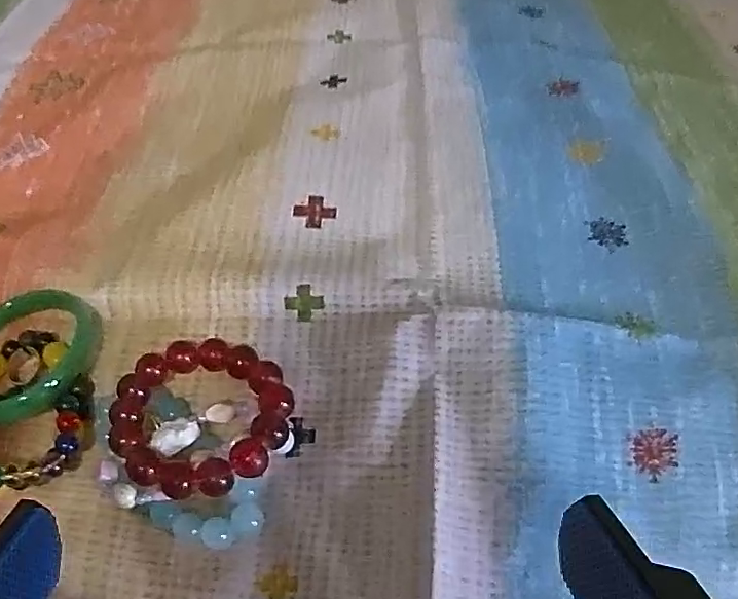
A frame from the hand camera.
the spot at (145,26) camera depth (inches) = 16.6
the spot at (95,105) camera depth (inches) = 14.3
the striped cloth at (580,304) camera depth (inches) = 10.5
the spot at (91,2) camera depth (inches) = 17.8
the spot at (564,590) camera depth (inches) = 7.5
